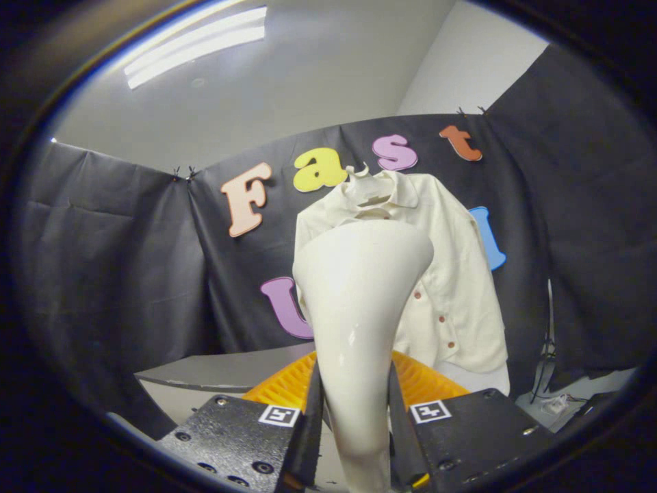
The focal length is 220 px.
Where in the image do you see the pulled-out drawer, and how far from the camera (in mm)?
No pulled-out drawer visible

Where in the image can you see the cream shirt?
(454,274)

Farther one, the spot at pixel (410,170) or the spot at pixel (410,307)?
The spot at pixel (410,170)

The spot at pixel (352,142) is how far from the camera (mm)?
901 mm

